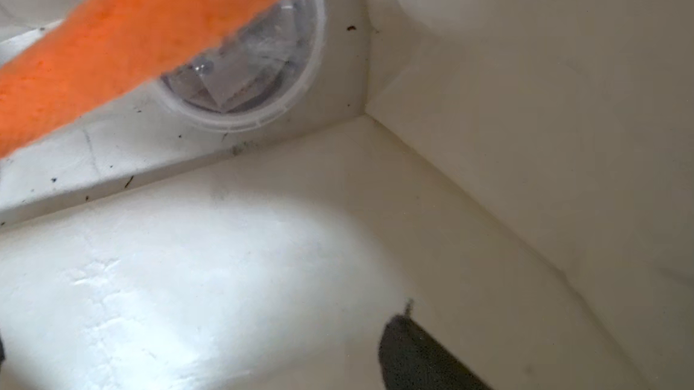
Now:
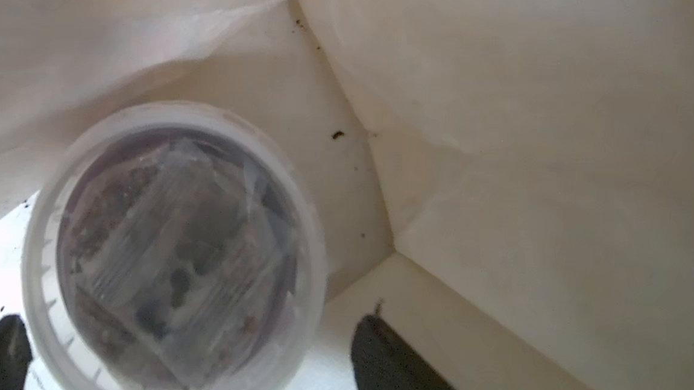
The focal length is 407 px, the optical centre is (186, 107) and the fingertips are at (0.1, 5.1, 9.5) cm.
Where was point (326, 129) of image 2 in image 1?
[345, 23]
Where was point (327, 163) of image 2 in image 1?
[339, 45]
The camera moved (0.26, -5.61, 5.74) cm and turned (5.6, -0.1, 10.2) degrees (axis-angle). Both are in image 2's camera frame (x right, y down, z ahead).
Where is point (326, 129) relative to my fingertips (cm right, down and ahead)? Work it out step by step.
In image 1: (345, 23)
Lens distortion: small, but non-square pixels can throw off triangulation
Depth by eye ≈ 15.8 cm
Right of the camera = (x − centre x) × depth / focal length = (326 − 186) × 15.8 / 407 = 5.4 cm
Down from the camera = (y − centre y) × depth / focal length = (129 − 107) × 15.8 / 407 = 0.9 cm
From the fingertips = (right, down, depth) − fingertips = (5.4, 0.9, 15.8) − (0.1, 5.1, 9.5) = (5.3, -4.2, 6.3) cm
Is that point where the fingertips would close? no
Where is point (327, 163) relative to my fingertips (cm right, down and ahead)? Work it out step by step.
In image 1: (339, 45)
Lens distortion: small, but non-square pixels can throw off triangulation
Depth by eye ≈ 15.5 cm
Right of the camera = (x − centre x) × depth / focal length = (327 − 186) × 15.5 / 407 = 5.4 cm
Down from the camera = (y − centre y) × depth / focal length = (163 − 107) × 15.5 / 407 = 2.1 cm
From the fingertips = (right, down, depth) − fingertips = (5.4, 2.1, 15.5) − (0.1, 5.1, 9.5) = (5.3, -3.0, 6.0) cm
Is that point where the fingertips would close? no
